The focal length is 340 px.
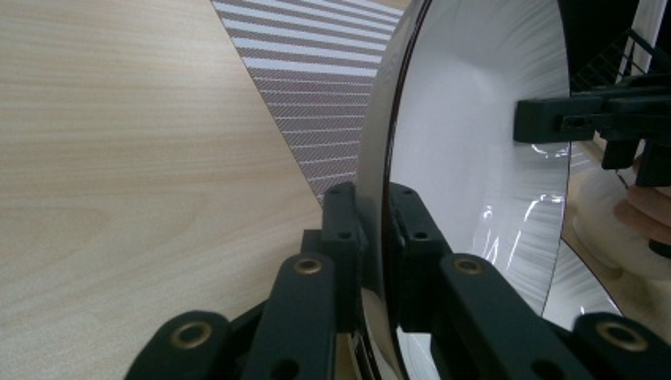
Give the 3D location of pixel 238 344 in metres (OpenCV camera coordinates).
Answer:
(-0.017, 0.028, 0.061)

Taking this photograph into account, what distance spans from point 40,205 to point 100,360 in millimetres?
67

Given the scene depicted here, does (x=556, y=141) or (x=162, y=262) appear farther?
(x=556, y=141)

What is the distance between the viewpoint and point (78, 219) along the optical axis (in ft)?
0.455

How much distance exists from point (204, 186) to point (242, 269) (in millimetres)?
48

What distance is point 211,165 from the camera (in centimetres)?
18.3

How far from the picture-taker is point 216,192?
17.5 cm

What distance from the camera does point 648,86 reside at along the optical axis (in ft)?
0.653

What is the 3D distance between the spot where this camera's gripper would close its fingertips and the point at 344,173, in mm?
115

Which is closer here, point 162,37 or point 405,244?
point 405,244

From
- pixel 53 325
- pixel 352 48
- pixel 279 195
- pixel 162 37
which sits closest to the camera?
pixel 53 325

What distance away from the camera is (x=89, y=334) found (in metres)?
0.119

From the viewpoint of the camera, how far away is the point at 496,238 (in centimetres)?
19.1

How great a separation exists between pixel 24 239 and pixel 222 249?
0.235ft

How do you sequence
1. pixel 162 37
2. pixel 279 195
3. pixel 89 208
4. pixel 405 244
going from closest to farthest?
pixel 405 244 → pixel 89 208 → pixel 279 195 → pixel 162 37

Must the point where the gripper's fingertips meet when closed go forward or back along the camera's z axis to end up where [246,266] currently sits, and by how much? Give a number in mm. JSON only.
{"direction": "forward", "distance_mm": 47}

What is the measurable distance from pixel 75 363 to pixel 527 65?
23.2 cm

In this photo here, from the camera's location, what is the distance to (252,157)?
7.83 inches

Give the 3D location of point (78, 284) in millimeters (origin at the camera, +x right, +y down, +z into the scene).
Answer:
(-95, 35, 126)

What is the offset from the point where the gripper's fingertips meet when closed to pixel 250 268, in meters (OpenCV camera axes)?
(-0.050, 0.030, 0.047)

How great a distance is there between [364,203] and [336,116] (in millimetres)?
180

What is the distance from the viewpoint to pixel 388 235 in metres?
0.082

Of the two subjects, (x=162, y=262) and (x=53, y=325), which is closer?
(x=53, y=325)

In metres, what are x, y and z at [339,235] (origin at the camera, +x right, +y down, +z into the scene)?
(0.001, 0.011, 0.081)

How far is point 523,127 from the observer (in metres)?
0.187

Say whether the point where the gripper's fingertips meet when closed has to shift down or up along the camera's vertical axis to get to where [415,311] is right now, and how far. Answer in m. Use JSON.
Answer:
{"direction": "down", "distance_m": 0.021}

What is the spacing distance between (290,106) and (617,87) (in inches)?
8.09
